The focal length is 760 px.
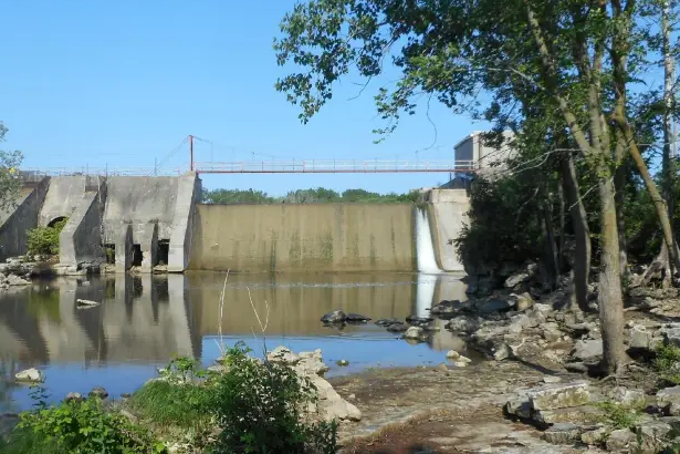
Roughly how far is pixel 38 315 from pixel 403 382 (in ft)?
43.9

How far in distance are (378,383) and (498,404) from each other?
7.53 feet

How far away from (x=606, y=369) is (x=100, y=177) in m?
32.1

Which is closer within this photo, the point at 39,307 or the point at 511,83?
the point at 511,83

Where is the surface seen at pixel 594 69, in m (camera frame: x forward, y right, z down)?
(10.73, 3.52, -2.18)

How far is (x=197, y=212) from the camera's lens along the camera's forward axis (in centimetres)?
3722

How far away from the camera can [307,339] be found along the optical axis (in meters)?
16.7

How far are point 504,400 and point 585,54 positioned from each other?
4.64 m

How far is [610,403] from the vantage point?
7716 mm

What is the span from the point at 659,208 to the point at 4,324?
15147 mm

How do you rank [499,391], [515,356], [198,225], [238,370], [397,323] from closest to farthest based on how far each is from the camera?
[238,370] → [499,391] → [515,356] → [397,323] → [198,225]

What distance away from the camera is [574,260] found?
48.5 ft

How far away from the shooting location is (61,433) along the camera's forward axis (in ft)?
19.7

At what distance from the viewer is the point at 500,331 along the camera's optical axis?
50.2 feet

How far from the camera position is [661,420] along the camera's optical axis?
7023mm

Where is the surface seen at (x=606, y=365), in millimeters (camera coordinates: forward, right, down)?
(10387, 3582, 1872)

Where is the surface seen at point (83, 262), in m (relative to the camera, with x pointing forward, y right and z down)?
(33.90, -11.69, 1.64)

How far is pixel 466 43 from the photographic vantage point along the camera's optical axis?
11.8m

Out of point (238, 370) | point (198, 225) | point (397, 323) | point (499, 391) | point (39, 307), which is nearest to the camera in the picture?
point (238, 370)

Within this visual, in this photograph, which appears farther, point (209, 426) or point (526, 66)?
point (526, 66)

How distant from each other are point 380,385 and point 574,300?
6.07 m

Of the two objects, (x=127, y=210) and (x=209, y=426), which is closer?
(x=209, y=426)

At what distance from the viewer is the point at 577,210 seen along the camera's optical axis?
1331 cm
